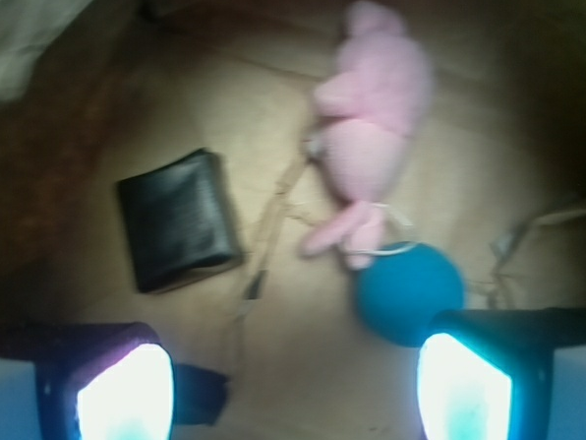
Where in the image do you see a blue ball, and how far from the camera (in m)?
[407, 292], 0.118 m

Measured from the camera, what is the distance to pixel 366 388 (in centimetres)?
14.3

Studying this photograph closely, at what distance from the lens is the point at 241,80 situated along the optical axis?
152 mm

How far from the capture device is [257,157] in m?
0.150

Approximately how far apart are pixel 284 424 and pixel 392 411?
49 mm

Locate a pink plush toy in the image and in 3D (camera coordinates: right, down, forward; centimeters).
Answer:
[369, 136], at (2.7, -3.0, 11.8)

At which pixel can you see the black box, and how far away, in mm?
(178, 220), 125 mm

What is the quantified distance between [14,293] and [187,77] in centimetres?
13.8

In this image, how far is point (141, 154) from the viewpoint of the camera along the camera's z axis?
0.150 meters

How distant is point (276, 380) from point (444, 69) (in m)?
0.155

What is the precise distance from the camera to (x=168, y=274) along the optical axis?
0.405 ft

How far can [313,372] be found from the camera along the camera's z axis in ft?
0.471

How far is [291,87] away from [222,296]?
0.102 metres

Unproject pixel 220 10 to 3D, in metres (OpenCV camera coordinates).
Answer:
(-0.034, -0.099, 0.149)

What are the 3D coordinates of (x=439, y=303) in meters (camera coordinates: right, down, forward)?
(0.053, 0.030, 0.117)

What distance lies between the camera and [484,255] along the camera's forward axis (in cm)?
14.4

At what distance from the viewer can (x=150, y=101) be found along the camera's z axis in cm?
15.2
